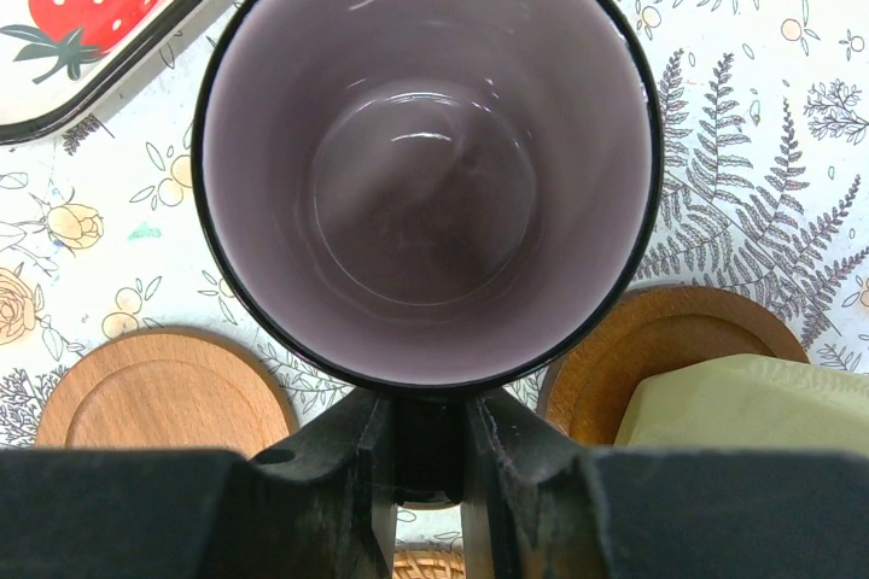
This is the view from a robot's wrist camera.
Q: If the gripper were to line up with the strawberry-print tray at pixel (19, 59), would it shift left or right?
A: To grasp the strawberry-print tray at pixel (19, 59), the jaws have to slide left.
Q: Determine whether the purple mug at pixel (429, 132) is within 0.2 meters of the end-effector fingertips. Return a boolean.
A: true
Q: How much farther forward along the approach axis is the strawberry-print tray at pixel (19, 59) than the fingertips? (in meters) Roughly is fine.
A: The approach depth from the fingertips to the strawberry-print tray at pixel (19, 59) is about 0.09 meters.
